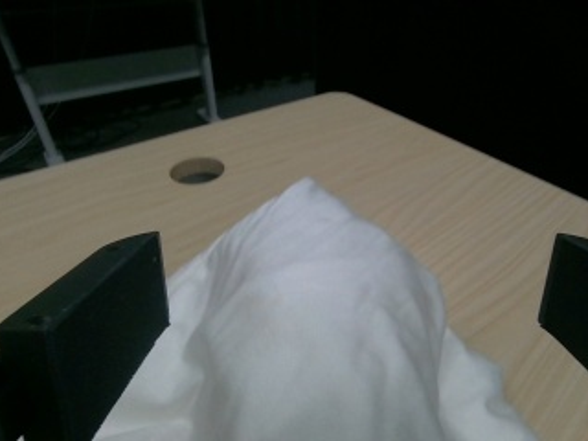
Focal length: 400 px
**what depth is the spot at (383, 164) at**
Somewhere near 0.383 metres.

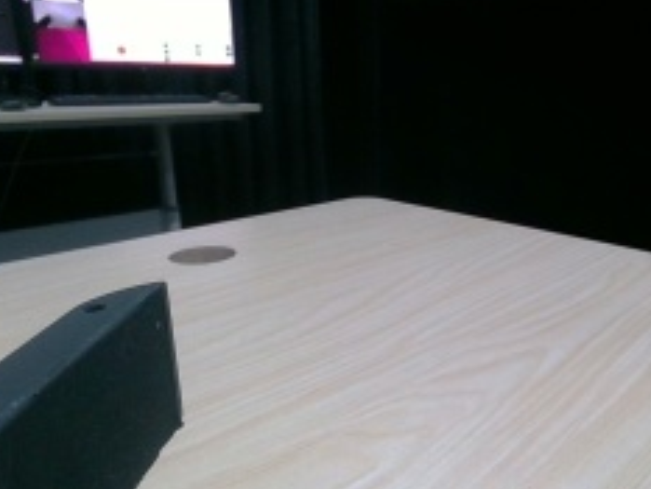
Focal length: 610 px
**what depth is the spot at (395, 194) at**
Somewhere near 1.693 metres.

